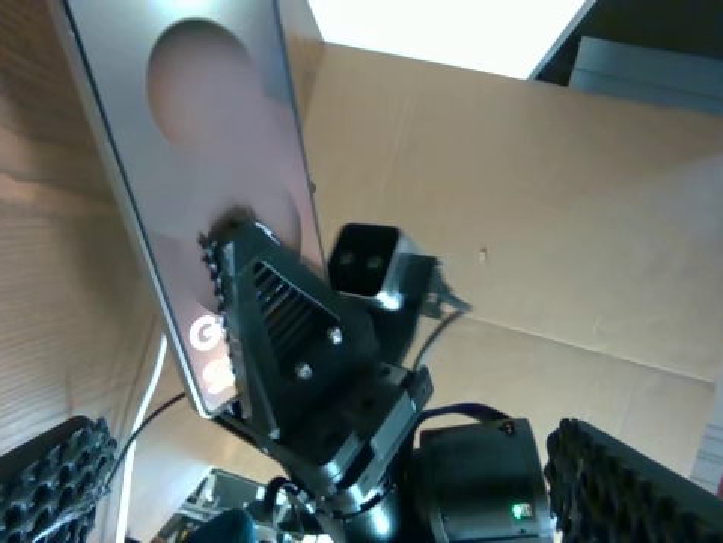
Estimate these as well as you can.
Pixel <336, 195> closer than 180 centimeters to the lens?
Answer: yes
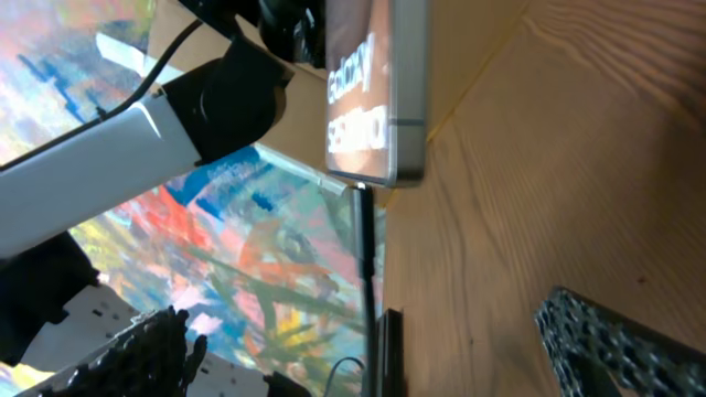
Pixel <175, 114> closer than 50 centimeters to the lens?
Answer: yes
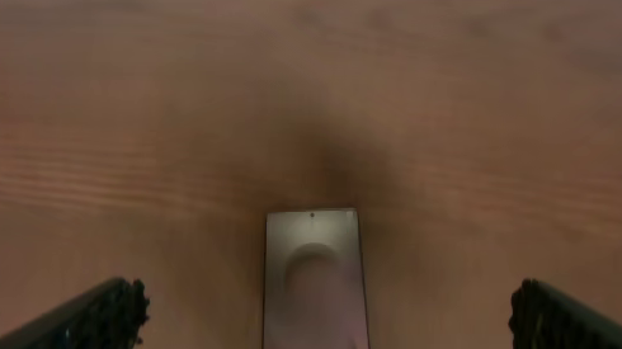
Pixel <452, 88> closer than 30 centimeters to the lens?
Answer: no
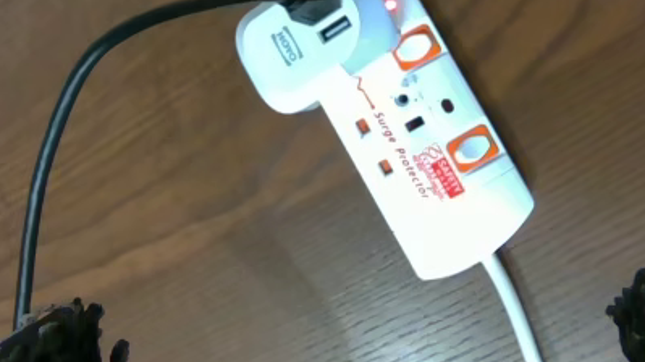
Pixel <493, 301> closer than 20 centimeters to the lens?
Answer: no
